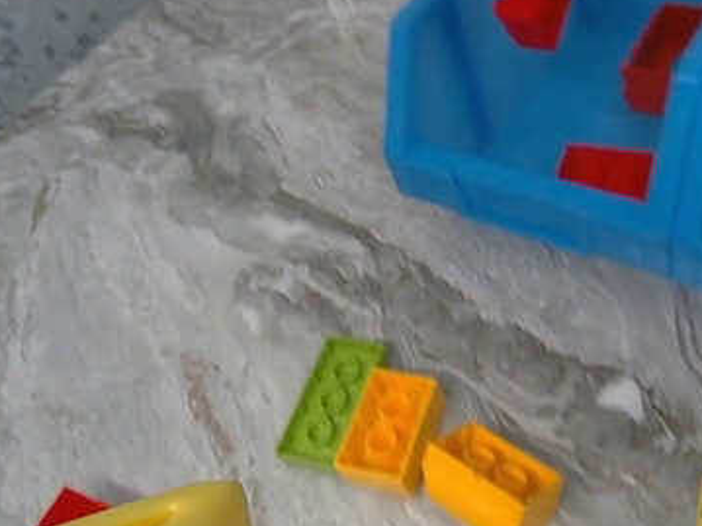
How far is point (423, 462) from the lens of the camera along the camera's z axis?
13.05 inches

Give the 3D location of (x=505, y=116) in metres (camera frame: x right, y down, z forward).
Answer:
(0.093, -0.088, 0.447)

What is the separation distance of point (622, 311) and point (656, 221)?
0.204ft

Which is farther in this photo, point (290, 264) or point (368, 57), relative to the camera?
point (368, 57)

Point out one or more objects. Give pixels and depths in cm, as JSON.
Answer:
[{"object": "green brick", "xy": [333, 397], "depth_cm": 36.6}]

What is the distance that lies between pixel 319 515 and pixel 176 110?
1.106 feet

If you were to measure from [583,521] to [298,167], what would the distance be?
0.922ft

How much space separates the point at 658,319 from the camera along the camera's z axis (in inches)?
13.48

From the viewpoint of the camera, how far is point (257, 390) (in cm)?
39.6

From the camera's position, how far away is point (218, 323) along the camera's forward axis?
1.414ft

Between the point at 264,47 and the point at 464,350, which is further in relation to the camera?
the point at 264,47

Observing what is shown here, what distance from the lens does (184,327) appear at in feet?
1.44

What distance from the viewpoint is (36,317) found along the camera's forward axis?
48.2 centimetres

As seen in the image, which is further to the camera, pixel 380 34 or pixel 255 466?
pixel 380 34

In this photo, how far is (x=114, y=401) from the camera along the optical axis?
42.2cm

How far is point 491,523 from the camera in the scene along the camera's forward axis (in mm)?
287

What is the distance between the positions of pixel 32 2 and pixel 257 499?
507 millimetres

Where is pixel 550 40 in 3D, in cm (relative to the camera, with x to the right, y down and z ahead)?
(9.3, -10.4, 34.2)
